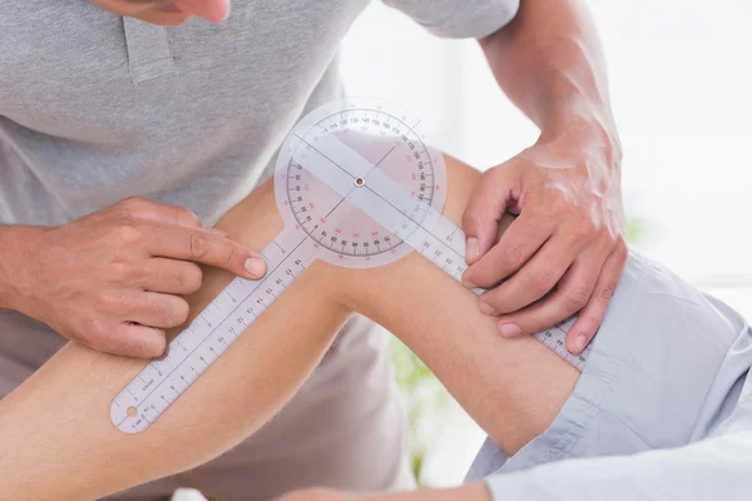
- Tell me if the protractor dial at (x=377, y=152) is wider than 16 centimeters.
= no
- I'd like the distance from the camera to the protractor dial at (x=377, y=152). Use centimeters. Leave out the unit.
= 74.9
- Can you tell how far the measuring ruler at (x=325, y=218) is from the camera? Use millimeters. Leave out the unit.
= 742
